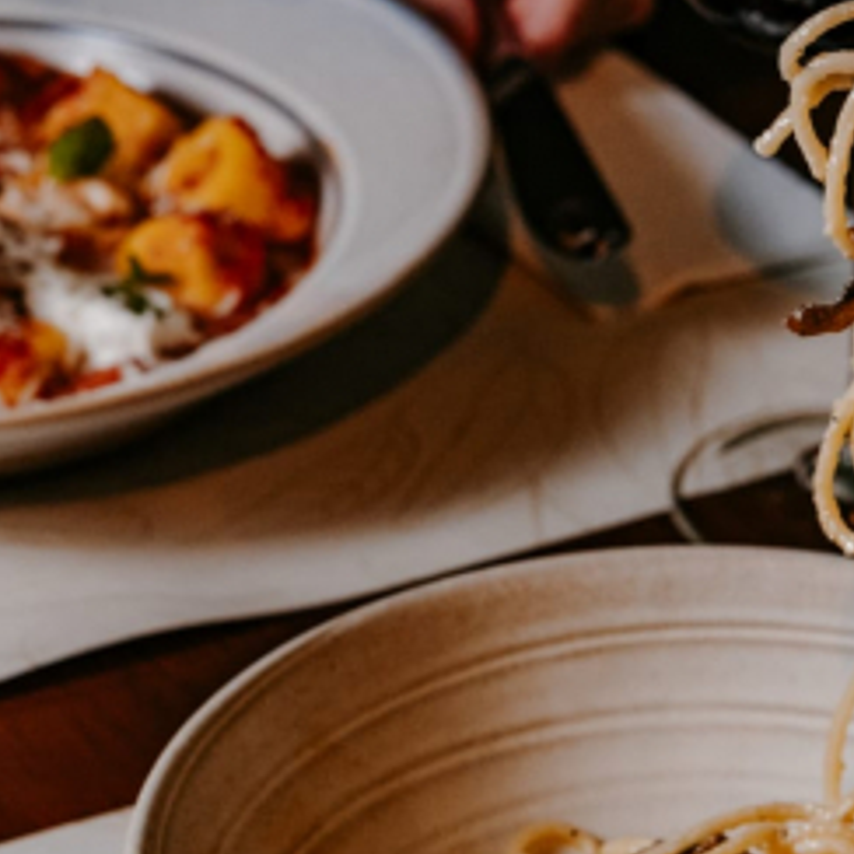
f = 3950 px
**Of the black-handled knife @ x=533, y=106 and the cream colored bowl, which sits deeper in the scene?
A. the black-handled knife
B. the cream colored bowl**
A. the black-handled knife

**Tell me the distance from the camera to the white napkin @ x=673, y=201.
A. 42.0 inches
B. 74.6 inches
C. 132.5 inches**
A. 42.0 inches

